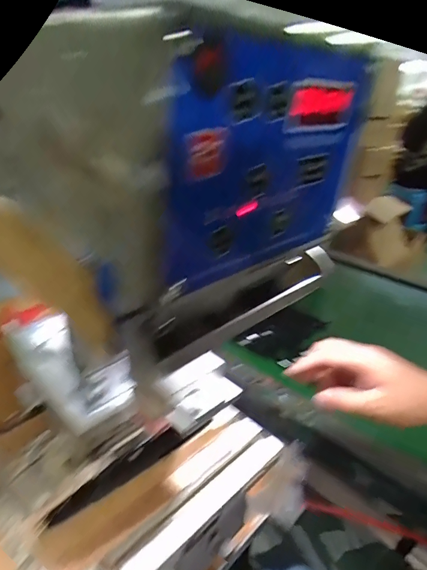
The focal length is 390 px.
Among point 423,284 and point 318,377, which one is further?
point 423,284

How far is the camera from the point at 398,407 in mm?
401

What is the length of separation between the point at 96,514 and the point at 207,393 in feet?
0.449

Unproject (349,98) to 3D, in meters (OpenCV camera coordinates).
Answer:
(0.078, -0.108, 0.224)

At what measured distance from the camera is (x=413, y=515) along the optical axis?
0.557 m

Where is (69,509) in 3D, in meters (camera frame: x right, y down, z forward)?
(-0.116, 0.182, 0.315)

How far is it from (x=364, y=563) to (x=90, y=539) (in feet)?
3.635

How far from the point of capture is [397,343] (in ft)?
3.286

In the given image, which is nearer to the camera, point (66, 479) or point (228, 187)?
point (228, 187)

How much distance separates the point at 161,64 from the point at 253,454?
39.3cm

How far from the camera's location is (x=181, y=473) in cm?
40.9

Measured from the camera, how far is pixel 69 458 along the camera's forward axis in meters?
0.477

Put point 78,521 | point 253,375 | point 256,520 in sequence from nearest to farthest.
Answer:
point 78,521, point 256,520, point 253,375

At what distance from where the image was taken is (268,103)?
17.8 centimetres

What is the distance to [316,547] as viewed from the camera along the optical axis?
1143mm

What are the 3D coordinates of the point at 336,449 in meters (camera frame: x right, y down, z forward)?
(0.192, 0.256, 0.608)

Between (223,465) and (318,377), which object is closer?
(223,465)

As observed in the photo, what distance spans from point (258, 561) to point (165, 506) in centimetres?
96.1

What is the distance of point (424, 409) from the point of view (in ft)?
1.299

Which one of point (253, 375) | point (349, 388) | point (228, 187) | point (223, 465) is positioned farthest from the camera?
point (253, 375)

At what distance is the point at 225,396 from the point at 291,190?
0.195m

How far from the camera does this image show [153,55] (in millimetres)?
132

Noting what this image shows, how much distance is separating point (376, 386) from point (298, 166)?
0.287 m
